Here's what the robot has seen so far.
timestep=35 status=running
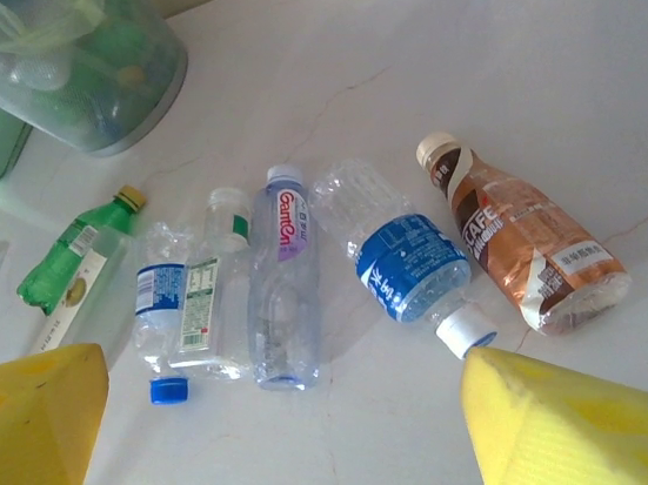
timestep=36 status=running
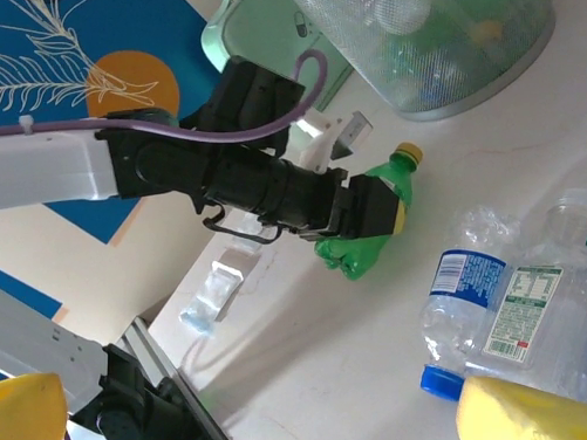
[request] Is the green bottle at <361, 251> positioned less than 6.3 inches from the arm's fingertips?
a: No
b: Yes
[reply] a
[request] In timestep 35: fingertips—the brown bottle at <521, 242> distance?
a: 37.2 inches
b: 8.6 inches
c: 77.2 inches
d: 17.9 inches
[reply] b
